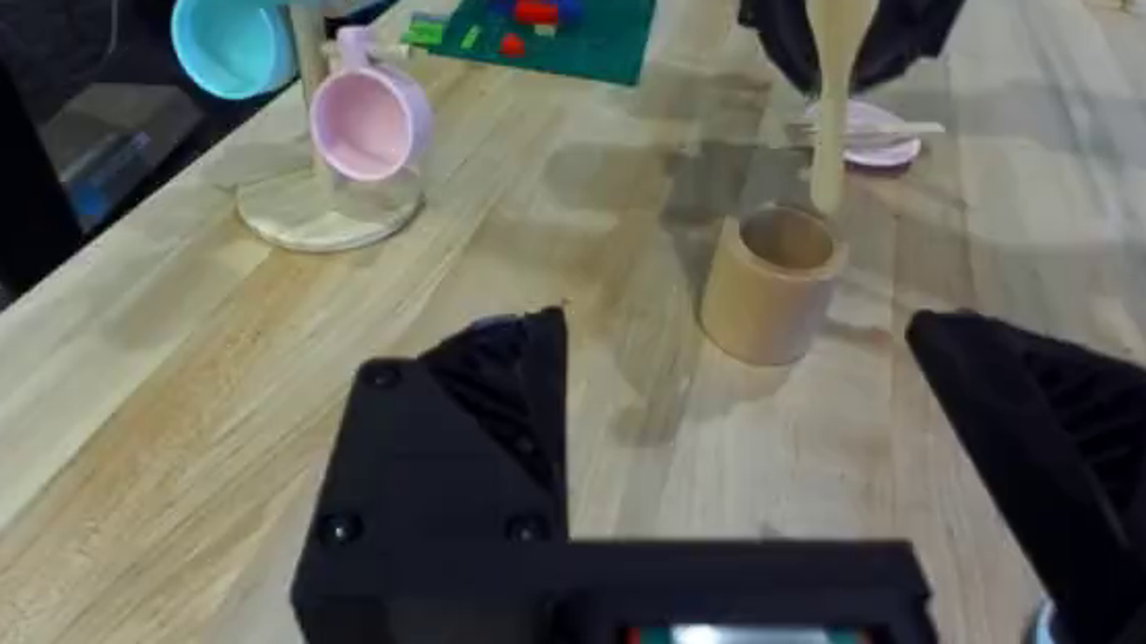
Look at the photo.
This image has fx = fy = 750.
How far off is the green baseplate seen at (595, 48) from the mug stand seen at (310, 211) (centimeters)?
about 28.5 cm
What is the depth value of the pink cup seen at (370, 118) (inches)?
about 14.9 in
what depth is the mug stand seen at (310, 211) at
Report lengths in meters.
about 0.410 m
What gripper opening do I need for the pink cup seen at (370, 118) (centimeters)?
about 5.5 cm
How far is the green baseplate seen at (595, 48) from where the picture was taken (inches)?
about 23.4 in
